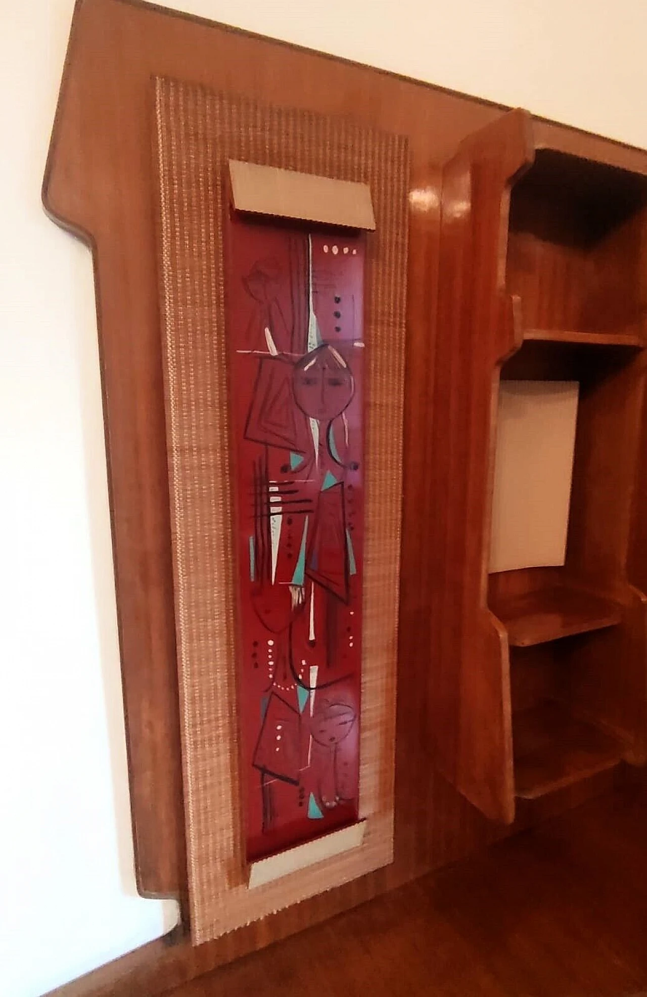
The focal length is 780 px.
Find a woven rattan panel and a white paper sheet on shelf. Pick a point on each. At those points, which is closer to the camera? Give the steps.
Woven rattan panel: at (209, 473), depth ≈ 99.8 cm
White paper sheet on shelf: at (534, 472), depth ≈ 130.3 cm
Compare the depths: 99.8 < 130.3
Closer: woven rattan panel
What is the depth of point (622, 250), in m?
1.26
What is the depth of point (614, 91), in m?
1.30
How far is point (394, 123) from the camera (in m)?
1.09
